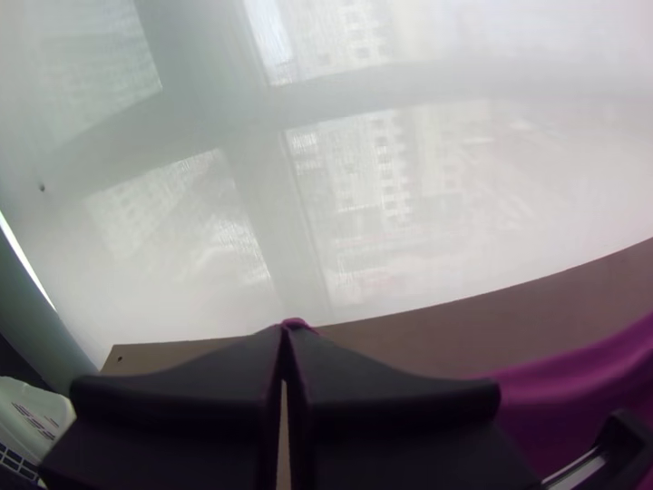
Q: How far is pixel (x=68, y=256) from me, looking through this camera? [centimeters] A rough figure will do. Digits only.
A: 44
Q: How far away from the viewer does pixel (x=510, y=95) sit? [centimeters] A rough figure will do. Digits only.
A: 35
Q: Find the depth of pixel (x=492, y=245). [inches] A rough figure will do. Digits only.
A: 19
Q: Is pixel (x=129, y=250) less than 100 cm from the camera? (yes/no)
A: Yes
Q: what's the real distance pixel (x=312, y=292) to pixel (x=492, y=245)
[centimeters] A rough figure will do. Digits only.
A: 31
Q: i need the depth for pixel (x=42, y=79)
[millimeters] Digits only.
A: 265
